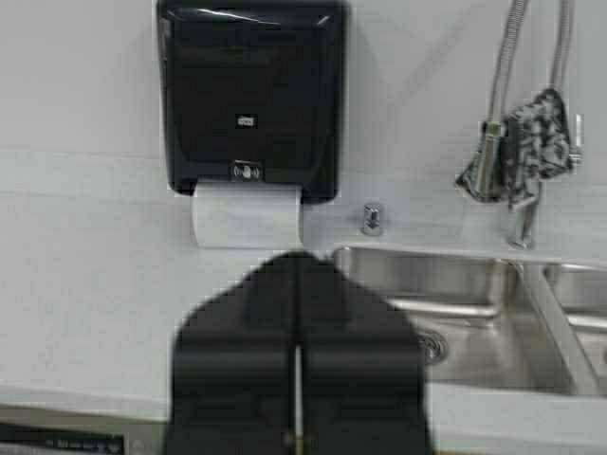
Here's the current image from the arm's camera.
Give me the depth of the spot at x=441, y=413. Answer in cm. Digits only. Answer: 77.7
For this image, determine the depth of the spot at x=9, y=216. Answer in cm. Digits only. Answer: 122.9
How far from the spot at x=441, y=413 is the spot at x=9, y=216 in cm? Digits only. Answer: 91.4
